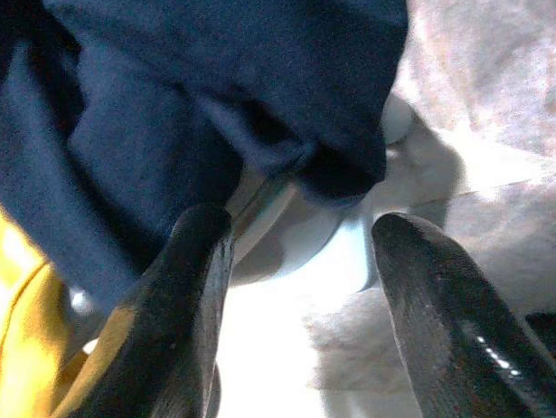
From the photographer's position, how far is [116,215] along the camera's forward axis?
11.0 centimetres

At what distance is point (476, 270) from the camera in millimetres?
68

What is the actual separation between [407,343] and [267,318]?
2.322 ft

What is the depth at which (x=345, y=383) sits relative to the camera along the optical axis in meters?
0.66

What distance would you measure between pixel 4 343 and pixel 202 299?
118 millimetres

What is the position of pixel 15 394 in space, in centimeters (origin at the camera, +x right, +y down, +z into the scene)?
(-10.0, 7.1, 13.8)

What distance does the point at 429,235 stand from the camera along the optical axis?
80 millimetres

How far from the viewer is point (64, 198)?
109mm

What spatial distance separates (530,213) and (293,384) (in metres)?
0.52

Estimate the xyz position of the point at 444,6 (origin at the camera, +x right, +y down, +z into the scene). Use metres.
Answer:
(0.285, -0.346, 0.617)

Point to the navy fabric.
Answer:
(214, 97)

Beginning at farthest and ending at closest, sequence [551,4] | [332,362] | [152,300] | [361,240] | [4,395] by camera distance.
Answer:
[332,362] → [551,4] → [361,240] → [4,395] → [152,300]

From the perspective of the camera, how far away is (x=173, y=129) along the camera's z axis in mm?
111

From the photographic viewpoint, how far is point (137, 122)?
4.34 inches

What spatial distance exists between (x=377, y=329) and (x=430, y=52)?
0.49 m

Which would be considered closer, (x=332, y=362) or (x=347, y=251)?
(x=347, y=251)

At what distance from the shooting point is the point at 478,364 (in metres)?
0.06

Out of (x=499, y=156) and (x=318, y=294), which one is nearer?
(x=499, y=156)
